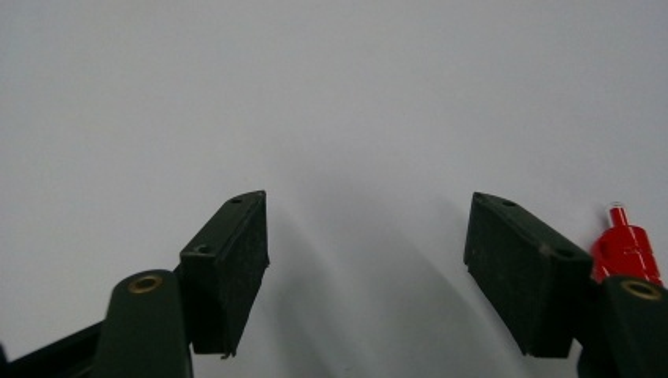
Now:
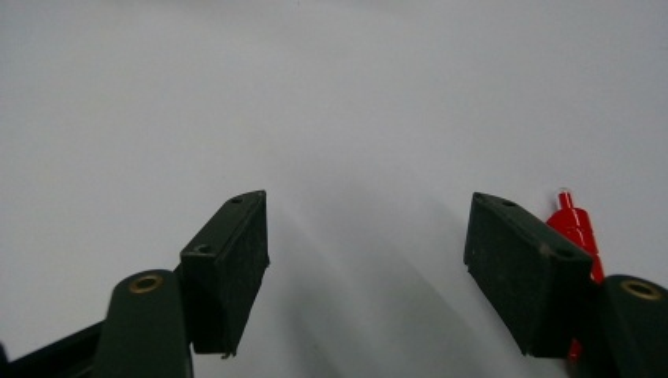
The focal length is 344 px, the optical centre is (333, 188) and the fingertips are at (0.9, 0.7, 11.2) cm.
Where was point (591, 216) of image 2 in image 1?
[649, 235]
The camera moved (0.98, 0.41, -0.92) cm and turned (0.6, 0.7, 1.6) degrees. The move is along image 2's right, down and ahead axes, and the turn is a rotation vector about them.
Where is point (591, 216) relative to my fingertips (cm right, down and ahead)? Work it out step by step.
Same point in image 1: (649, 235)
Lens distortion: small
Corrected for the turn = (649, 235) rotated by (-0.6, -0.7, -1.6) degrees = (643, 229)
Parallax in x = 643 - 591 = 52 px
Pixels from centre = 643 - 333 = 310 px
Depth = (focal length * move right - pixels from centre * move ahead) / parallax = (344 * 0.98 - 310 * (-0.92)) / 52 = (337.12 - (-285.2)) / 52 = 622.32 / 52 = 12.0 cm
Right of the camera = (x - centre x) * depth / focal length = (591 - 333) * 12.0 / 344 = 9.0 cm
Down from the camera = (y - centre y) * depth / focal length = (216 - 188) * 12.0 / 344 = 1.0 cm
Offset = (right, down, depth) - fingertips = (9.0, 1.0, 12.0) - (0.9, 0.7, 11.2) = (8.1, 0.3, 0.8) cm
Would the fingertips close on that exact spot? no
